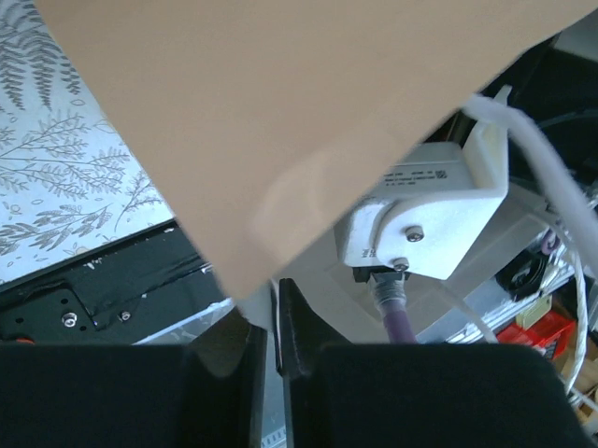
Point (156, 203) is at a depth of 37.7 centimetres.
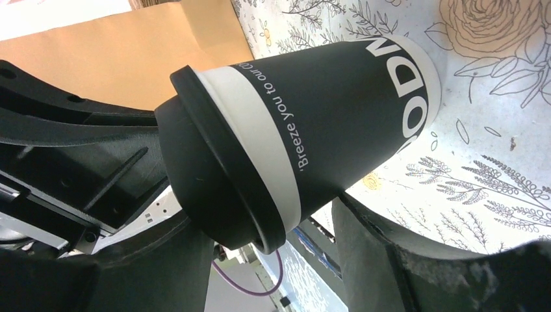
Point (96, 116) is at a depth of 15.7 centimetres.
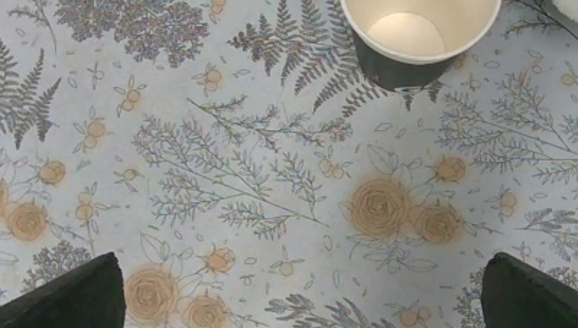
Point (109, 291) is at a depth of 13.9 centimetres.
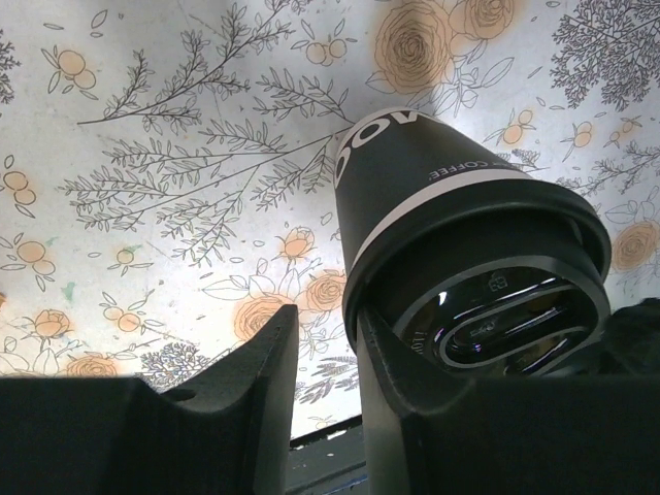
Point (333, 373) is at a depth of 30.3 centimetres.
